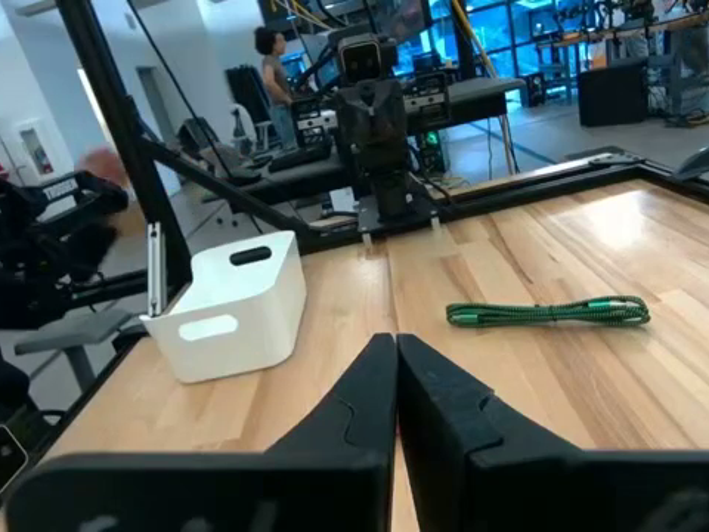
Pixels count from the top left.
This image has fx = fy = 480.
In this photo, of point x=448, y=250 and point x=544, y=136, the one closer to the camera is point x=448, y=250.
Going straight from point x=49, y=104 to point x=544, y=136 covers 477.5 cm.
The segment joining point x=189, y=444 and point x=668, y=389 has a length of 36.0 cm.
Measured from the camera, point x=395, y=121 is 53.8 cm away.
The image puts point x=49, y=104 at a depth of 442.7 cm.
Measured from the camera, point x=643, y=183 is 69.0 cm away.
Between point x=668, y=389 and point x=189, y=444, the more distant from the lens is point x=189, y=444.
